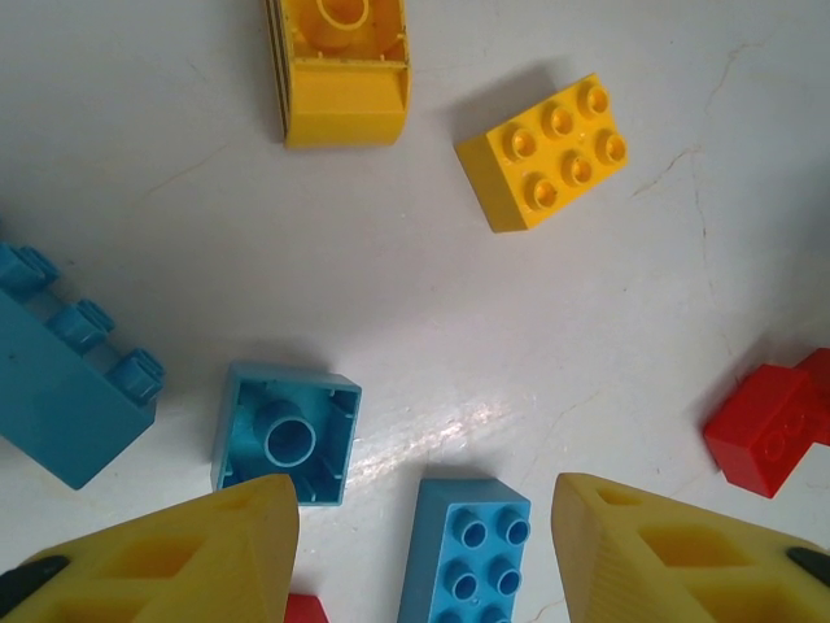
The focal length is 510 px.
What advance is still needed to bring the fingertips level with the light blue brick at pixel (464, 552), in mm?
39 millimeters

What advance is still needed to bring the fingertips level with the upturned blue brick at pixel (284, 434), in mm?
35 millimeters

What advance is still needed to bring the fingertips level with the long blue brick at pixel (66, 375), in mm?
13 millimeters

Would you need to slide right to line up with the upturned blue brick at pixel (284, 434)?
no

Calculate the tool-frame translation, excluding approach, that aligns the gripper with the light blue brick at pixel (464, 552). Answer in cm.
1.3 centimeters to the right / 6.1 centimeters down

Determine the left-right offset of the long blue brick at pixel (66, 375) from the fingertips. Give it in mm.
69 millimeters to the left

